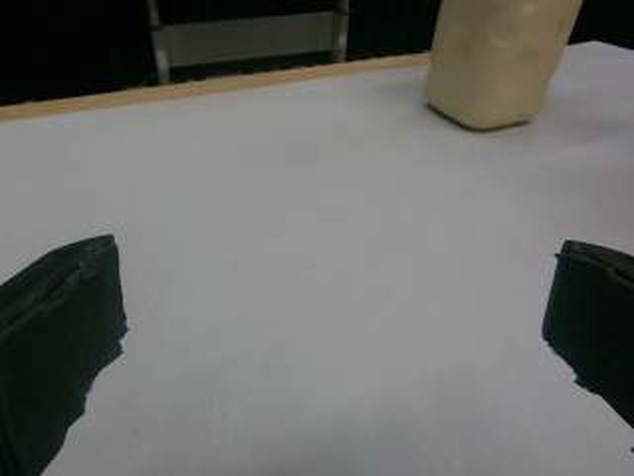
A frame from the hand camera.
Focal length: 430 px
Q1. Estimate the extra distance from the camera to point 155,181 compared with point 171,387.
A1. ~4.7 inches

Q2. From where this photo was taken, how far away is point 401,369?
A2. ~7.3 inches

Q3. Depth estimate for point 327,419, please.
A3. ~6.5 inches

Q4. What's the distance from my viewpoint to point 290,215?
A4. ~10.5 inches

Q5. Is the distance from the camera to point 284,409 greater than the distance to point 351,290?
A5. no

